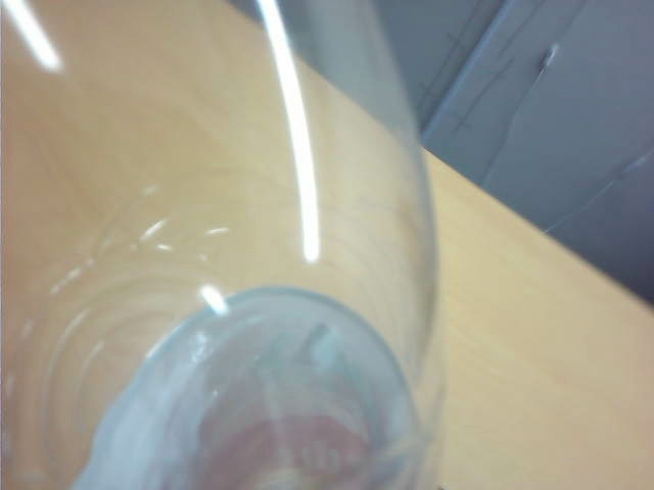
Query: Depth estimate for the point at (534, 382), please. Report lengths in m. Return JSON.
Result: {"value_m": 0.349}
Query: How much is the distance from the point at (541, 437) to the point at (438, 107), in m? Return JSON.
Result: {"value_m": 1.557}
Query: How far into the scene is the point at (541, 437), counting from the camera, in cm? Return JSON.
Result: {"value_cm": 31.5}
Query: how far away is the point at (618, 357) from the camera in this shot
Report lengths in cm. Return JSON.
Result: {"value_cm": 40.4}
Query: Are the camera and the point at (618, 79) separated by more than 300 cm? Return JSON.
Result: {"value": false}
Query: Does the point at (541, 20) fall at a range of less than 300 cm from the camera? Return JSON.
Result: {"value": true}
